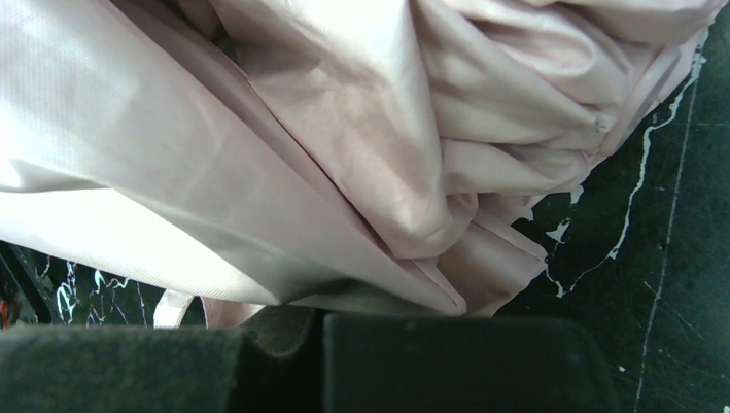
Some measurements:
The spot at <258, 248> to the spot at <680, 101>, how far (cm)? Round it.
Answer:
approx. 9 cm
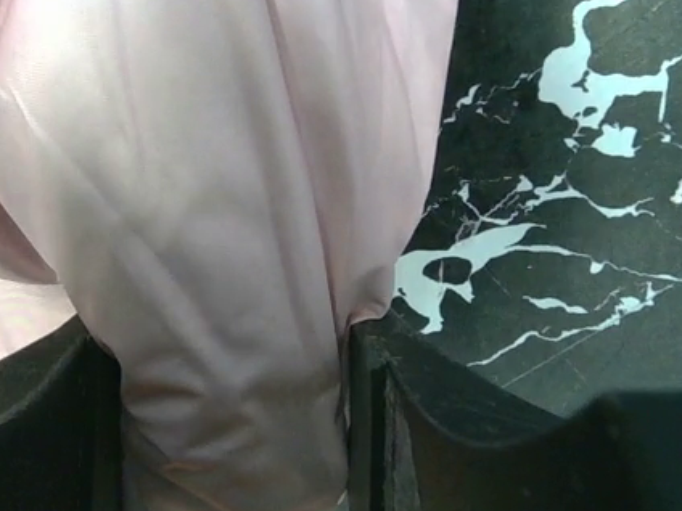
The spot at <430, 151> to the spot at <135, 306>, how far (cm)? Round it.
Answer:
approx. 6 cm
